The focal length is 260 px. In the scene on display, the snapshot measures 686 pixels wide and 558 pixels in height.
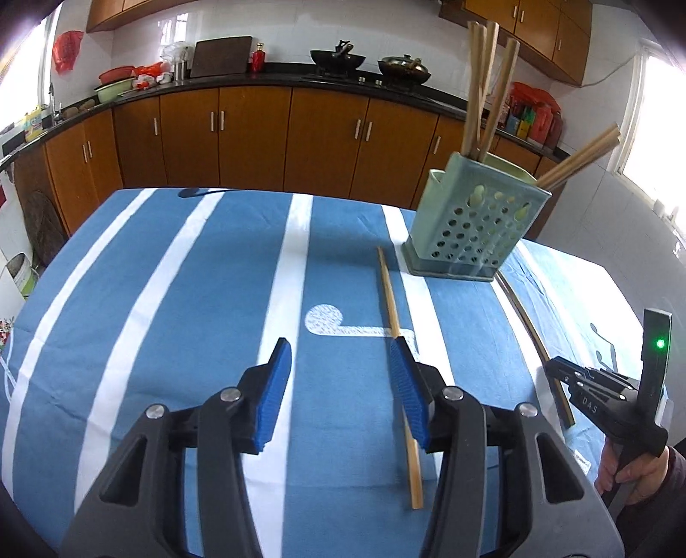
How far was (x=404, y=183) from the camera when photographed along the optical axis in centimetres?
137.9

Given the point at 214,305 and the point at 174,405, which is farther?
the point at 214,305

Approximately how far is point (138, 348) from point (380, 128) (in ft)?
4.364

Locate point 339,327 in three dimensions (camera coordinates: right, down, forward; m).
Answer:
(-0.002, 0.039, 0.217)

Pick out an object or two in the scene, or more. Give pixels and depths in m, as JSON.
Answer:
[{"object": "blue striped tablecloth", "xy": [193, 301], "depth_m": 0.206}, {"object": "pale green perforated holder", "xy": [472, 228], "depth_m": 0.239}]

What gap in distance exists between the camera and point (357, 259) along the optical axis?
11.16 inches

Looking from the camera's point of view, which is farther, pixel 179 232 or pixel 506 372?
pixel 179 232

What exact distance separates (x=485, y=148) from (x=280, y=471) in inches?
10.95

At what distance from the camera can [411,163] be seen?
1292 mm

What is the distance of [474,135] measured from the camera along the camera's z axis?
0.539 ft

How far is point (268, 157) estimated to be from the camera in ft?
4.050

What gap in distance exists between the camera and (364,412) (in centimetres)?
16.7

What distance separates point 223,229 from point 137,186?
1.592m

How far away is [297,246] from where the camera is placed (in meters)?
0.281

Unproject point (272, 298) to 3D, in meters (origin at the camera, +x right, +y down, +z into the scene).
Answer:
(-0.061, 0.016, 0.226)

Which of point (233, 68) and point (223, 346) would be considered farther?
point (233, 68)

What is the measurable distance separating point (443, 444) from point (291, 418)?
0.119 m

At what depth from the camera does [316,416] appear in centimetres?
16.0
